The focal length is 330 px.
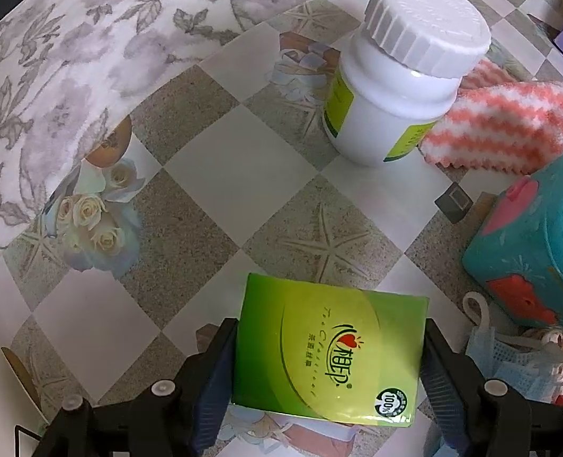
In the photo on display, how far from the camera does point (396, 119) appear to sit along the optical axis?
0.430ft

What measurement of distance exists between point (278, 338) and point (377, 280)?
0.09 m

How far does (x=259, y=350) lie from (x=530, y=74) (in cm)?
34.1

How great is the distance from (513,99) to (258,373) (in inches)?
8.87

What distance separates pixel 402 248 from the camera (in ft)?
0.58

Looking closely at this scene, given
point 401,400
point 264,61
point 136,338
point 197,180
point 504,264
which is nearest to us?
point 401,400

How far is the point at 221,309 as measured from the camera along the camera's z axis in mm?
163

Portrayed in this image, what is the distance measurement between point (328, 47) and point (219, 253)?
0.16 metres

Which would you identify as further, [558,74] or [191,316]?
[558,74]

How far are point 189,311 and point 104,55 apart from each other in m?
0.20

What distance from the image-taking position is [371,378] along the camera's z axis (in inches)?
3.71

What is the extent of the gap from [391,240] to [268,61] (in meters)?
0.14

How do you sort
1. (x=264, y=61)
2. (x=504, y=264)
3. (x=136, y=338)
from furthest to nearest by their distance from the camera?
(x=264, y=61) > (x=136, y=338) > (x=504, y=264)

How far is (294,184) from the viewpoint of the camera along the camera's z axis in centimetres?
18.2

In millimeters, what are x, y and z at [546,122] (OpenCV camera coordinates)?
(189, -81, 168)

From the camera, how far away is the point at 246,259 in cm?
17.0

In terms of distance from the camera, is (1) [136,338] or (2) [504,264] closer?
(2) [504,264]

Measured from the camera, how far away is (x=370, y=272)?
0.17 meters

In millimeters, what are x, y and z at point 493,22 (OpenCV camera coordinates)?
(215, -228, 240)

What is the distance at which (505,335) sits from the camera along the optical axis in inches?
6.50

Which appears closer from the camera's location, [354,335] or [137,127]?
[354,335]

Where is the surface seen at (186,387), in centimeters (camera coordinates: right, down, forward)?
(-2.7, 4.2, 7.7)

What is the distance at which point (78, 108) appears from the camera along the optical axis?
0.19 meters
